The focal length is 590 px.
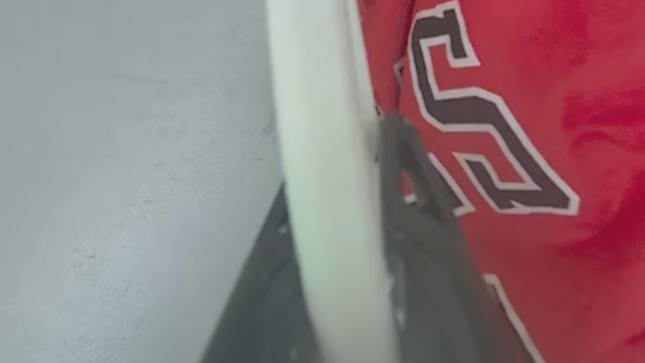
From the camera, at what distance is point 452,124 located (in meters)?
0.185

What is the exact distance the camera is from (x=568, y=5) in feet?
0.571

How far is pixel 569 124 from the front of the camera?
0.174 metres

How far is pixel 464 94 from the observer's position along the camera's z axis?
18.2cm

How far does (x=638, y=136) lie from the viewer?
0.174 meters
